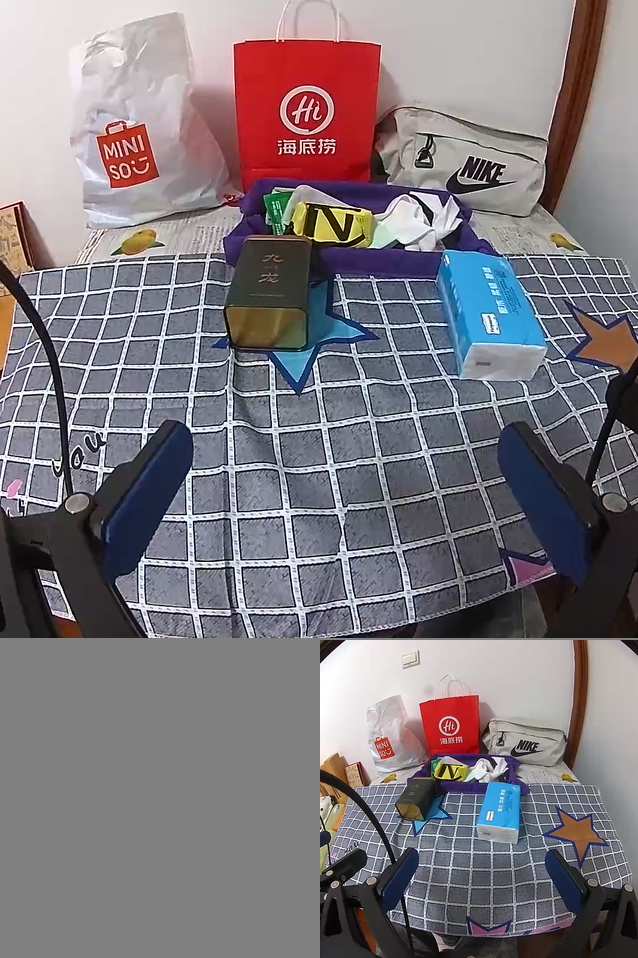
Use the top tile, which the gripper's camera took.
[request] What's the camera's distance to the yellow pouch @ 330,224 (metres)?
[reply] around 0.474 m
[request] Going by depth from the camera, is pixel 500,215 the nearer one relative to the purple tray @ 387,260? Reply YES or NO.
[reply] NO
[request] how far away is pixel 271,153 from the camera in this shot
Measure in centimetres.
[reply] around 56.5 cm
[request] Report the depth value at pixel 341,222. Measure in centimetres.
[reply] around 47.9 cm
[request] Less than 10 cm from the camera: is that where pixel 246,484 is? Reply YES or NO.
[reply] NO
